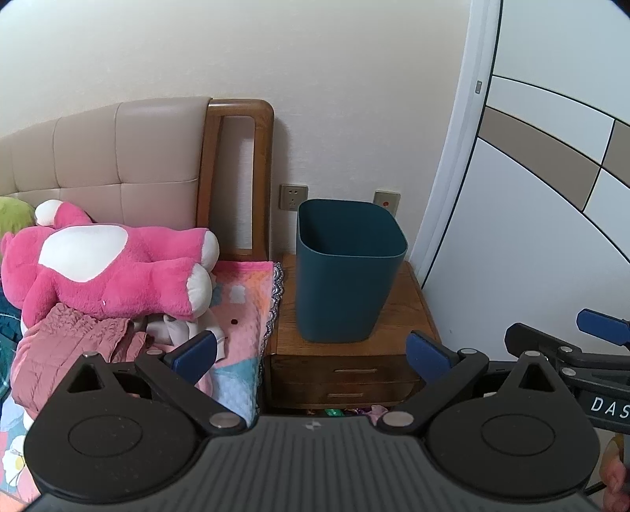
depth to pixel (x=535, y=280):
49.3 cm
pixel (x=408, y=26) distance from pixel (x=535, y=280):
69.8 cm
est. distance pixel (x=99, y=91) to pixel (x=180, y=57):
27.8 cm
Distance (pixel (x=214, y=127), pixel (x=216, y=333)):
49.5 cm
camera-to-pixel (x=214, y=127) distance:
64.0 cm
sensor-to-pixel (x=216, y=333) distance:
64.1 cm
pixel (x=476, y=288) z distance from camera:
72.2 cm
